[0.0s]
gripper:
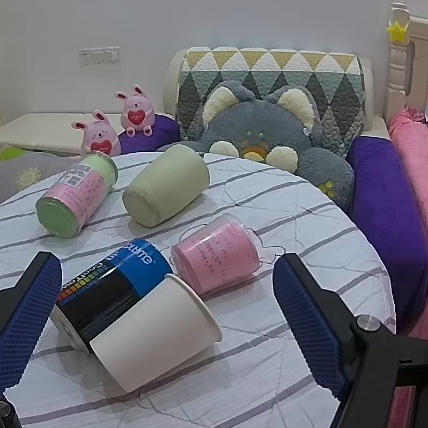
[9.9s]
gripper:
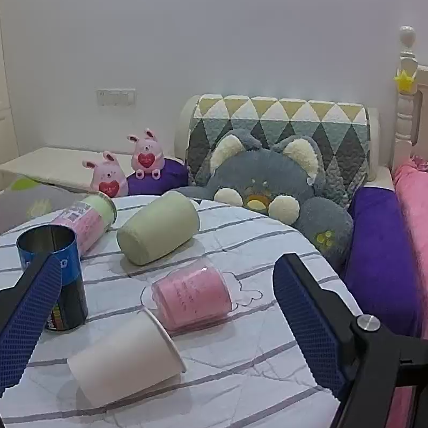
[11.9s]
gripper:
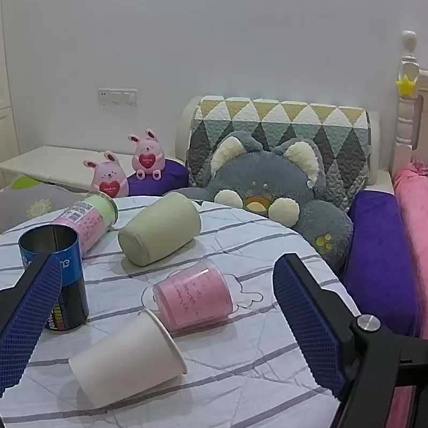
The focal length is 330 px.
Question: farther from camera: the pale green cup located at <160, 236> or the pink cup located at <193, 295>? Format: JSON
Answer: {"estimate": "pale green cup"}

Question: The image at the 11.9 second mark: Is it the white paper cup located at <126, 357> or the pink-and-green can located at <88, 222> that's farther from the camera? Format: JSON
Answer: {"estimate": "pink-and-green can"}

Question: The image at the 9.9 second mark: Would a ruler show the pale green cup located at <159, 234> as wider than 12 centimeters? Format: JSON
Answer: {"estimate": false}

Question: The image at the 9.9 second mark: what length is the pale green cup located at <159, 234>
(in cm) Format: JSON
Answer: {"estimate_cm": 11.6}

